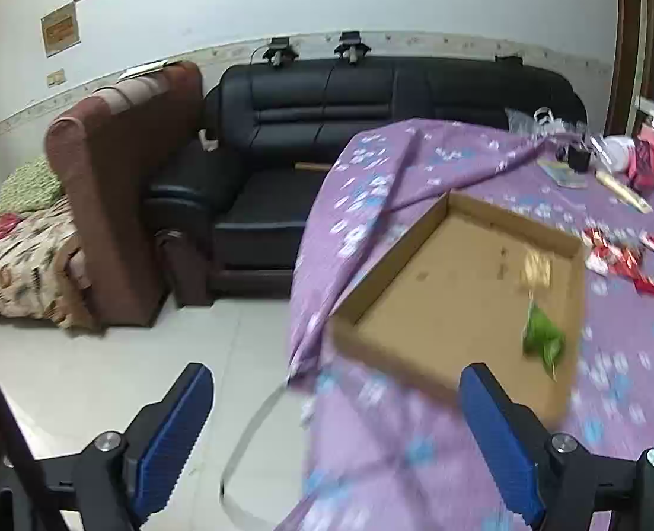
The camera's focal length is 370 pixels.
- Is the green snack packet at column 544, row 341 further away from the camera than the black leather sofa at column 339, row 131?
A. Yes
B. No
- B
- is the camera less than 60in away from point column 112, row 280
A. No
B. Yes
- B
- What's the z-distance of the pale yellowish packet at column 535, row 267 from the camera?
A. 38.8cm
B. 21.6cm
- A
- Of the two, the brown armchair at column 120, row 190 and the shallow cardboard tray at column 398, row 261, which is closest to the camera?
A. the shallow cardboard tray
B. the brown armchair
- A
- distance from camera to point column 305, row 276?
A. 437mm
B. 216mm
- A
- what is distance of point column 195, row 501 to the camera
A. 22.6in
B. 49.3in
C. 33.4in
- C
